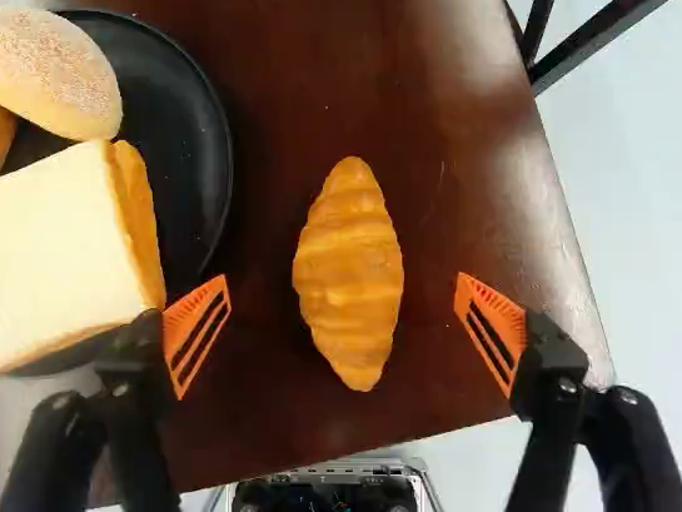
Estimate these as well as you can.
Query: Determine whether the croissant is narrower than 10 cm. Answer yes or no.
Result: Yes
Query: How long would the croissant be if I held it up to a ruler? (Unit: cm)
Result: 14.2 cm
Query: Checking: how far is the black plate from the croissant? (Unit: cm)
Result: 15.0 cm
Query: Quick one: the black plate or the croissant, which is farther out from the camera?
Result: The black plate
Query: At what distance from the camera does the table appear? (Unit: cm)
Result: 23.3 cm
